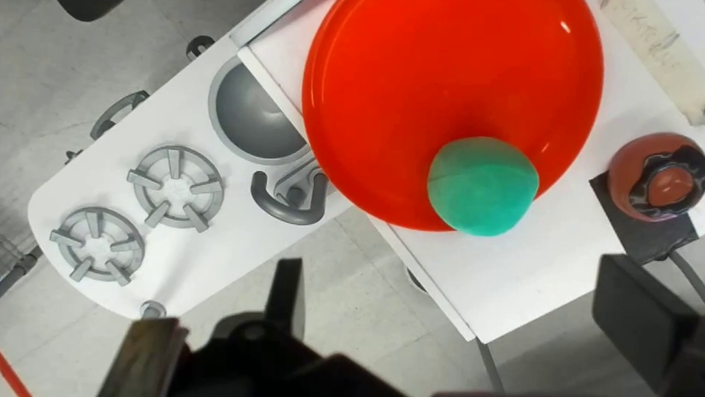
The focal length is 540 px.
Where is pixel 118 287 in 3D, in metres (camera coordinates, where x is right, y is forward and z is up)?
(-0.386, 0.885, -0.148)

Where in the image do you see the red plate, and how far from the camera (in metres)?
(451, 50), 0.334 metres

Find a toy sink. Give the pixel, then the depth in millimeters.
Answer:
[257,111], 781 millimeters

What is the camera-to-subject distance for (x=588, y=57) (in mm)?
325

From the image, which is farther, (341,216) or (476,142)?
(341,216)

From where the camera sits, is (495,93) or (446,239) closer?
(495,93)

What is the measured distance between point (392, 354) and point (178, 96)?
3.396ft

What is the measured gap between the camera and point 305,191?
786mm

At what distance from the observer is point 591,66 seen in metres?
0.326

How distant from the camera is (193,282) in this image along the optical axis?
0.884m

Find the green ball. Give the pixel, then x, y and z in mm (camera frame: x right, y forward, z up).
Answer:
(482,187), at (77, 319, 7)

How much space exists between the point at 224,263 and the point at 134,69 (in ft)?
1.838

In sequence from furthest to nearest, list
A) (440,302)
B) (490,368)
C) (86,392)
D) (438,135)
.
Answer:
(86,392)
(490,368)
(440,302)
(438,135)

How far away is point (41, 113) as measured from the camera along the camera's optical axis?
1.225 m

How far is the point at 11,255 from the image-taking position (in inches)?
52.49

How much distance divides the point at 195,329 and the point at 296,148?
0.955 meters

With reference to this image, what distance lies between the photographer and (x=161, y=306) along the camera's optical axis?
0.904 metres

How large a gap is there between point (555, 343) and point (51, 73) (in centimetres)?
141.6

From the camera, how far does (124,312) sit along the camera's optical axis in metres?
0.909

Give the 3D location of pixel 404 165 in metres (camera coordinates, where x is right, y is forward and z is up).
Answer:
(0.035, 0.367, 0.023)
